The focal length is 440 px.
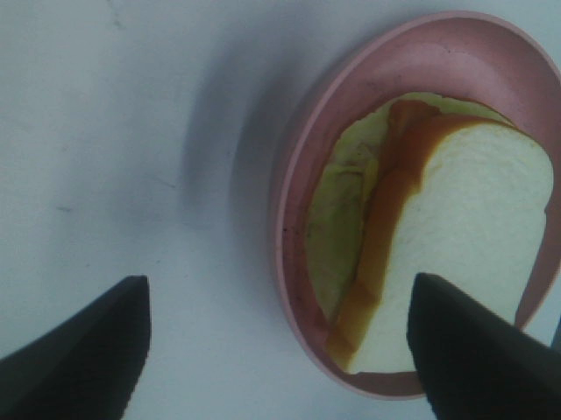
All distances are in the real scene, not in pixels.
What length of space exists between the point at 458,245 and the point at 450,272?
14 mm

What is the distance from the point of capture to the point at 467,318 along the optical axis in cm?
9.2

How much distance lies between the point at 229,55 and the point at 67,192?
0.092m

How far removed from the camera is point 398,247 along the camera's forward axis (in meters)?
0.203

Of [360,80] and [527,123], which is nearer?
[360,80]

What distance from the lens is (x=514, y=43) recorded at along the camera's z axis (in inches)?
9.22

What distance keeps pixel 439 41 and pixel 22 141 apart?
0.197 m

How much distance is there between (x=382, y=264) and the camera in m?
0.203

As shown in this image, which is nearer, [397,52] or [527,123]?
[397,52]

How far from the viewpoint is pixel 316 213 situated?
0.742ft

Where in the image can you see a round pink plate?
(293,200)

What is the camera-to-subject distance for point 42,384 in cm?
6.8

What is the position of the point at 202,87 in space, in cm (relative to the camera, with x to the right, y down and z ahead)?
(-3.5, -4.8, 19.9)

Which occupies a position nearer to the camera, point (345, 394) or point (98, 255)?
point (98, 255)

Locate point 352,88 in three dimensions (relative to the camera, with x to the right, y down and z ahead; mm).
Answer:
(36, -52, 218)

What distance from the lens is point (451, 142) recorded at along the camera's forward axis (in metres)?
0.203

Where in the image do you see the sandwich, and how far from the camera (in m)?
[420, 237], 0.207 m

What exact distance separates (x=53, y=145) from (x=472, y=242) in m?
0.198

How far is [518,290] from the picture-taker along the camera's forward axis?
0.803 feet
